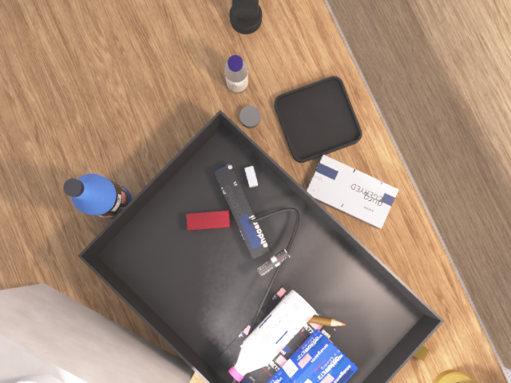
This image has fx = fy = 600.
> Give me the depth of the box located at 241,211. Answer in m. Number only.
1.26
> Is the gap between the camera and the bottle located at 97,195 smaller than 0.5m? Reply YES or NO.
NO
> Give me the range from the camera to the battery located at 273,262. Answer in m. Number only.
1.20
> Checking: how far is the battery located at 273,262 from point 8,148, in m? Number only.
0.63
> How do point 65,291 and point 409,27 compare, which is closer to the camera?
point 65,291
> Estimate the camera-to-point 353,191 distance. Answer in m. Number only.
1.26
